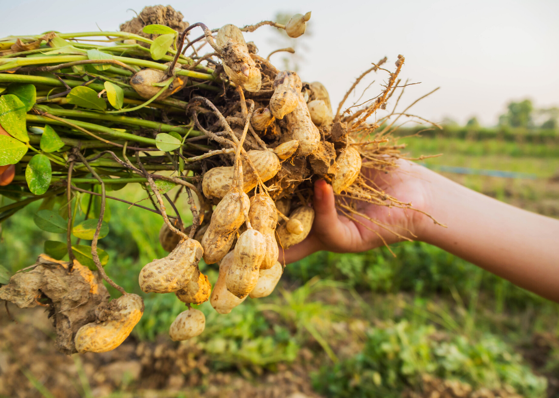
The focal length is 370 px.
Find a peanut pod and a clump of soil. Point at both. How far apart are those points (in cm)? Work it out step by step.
Peanut pod: pixel (110, 325), depth ≈ 18.9 cm
Clump of soil: pixel (155, 19), depth ≈ 23.1 cm
Offset in the image plane ≈ 17.5 cm
Depth offset = 23.1 - 18.9 = 4.2 cm
Distance = √(offset in the image plane² + depth offset²) = √(17.5² + 4.2²) = 18.0 cm
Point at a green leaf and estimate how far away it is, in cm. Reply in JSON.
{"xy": [39, 174], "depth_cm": 19.6}
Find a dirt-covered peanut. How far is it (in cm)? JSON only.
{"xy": [250, 180], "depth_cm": 19.3}
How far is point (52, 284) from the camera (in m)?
0.196
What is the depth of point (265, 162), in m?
0.189
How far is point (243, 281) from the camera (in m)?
0.174
